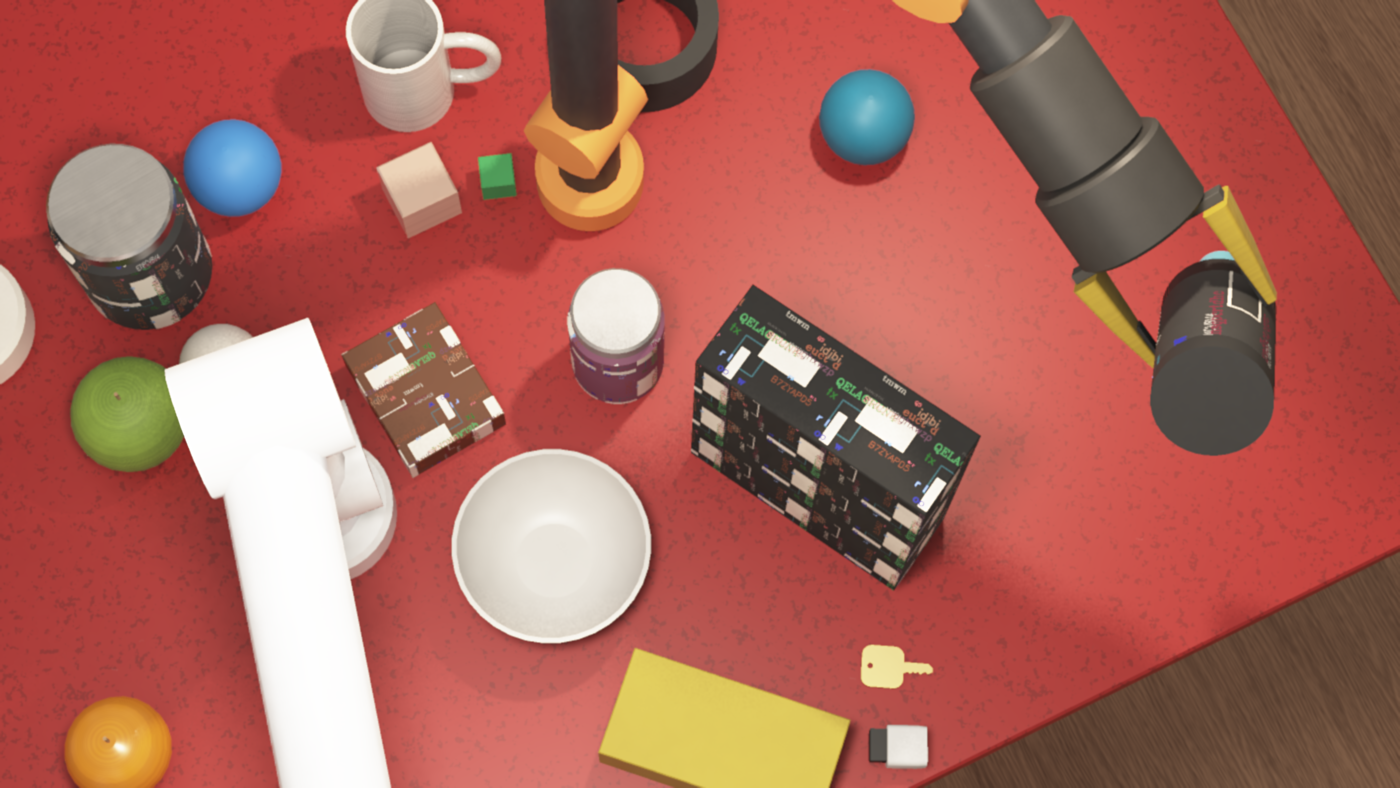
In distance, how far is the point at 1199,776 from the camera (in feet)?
8.192

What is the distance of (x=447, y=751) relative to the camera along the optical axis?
1627 mm

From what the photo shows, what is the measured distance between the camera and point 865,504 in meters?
1.529

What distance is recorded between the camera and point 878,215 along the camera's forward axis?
1744mm

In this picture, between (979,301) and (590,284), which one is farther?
(979,301)

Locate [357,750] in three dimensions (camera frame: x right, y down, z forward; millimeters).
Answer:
(-176, 183, 1273)

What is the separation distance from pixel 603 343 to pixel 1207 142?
1.572 feet

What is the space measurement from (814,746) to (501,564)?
9.64 inches

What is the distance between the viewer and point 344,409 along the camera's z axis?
1553mm

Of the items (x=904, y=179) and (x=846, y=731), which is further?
(x=904, y=179)

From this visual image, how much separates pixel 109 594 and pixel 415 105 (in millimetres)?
393

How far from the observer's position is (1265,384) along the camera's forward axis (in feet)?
4.229

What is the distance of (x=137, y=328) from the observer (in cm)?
170.1

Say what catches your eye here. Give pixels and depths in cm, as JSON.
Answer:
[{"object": "jar", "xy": [129, 236], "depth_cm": 158.7}, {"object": "mug", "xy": [403, 46], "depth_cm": 176.5}]

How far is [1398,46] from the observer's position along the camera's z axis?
8.991ft

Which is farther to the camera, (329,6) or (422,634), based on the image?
(329,6)

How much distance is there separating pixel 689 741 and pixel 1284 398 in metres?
0.480

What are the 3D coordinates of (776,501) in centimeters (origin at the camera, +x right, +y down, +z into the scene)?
(5.1, 7.2, 165.7)
